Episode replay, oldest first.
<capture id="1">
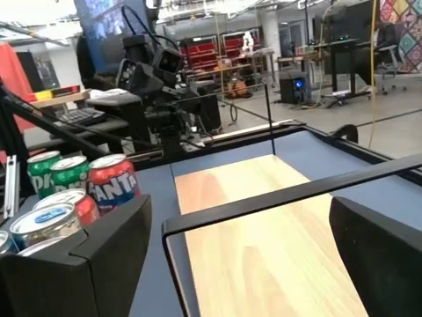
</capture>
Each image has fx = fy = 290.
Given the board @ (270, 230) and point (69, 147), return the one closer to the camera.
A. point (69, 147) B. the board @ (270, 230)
B. the board @ (270, 230)
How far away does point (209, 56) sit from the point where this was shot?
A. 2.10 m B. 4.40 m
B. 4.40 m
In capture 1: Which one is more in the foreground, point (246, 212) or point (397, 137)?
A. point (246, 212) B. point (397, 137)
A. point (246, 212)
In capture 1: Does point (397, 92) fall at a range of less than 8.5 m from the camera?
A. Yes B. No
A. Yes
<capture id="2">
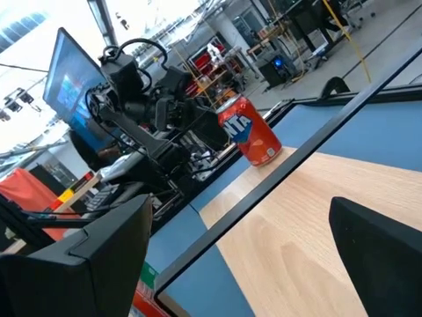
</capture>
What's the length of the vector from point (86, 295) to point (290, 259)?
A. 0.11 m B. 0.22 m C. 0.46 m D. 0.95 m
B. 0.22 m
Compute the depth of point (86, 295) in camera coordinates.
0.06 m
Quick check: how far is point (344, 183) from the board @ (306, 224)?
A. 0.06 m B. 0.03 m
A. 0.06 m
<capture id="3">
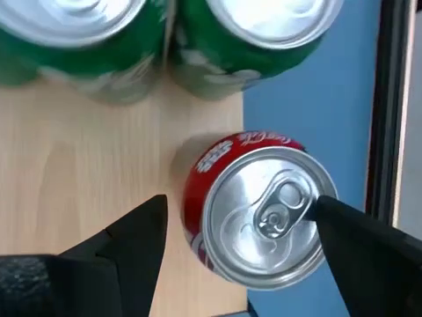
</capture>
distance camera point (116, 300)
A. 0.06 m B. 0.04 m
A. 0.06 m
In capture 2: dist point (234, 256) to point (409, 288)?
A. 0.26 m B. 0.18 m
A. 0.26 m
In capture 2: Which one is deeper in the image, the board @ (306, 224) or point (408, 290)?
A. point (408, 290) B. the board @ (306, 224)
B. the board @ (306, 224)
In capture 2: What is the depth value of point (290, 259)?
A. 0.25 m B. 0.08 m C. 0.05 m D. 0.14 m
A. 0.25 m
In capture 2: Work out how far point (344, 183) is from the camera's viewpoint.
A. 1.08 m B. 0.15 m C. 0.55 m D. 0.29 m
D. 0.29 m
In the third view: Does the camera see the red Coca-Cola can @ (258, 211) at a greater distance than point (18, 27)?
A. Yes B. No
A. Yes
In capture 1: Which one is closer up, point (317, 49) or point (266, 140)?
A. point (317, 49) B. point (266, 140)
B. point (266, 140)
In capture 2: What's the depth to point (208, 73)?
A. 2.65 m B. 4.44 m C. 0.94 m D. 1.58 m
B. 4.44 m
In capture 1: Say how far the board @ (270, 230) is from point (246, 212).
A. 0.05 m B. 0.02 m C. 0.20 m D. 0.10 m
C. 0.20 m
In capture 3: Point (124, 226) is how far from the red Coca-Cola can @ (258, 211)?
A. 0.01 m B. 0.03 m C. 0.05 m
C. 0.05 m
